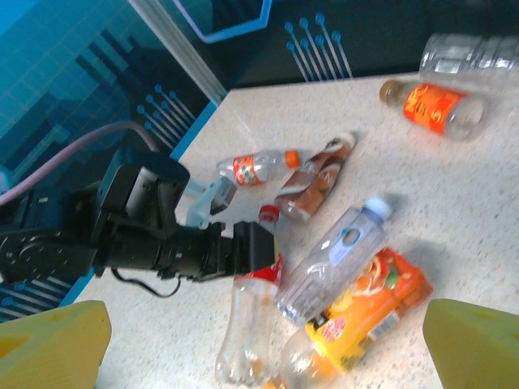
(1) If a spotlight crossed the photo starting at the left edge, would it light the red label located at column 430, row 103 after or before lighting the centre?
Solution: after
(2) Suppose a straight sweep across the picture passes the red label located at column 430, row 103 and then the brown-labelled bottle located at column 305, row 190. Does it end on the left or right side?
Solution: left
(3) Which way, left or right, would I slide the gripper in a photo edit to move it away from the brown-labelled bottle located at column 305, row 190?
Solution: left
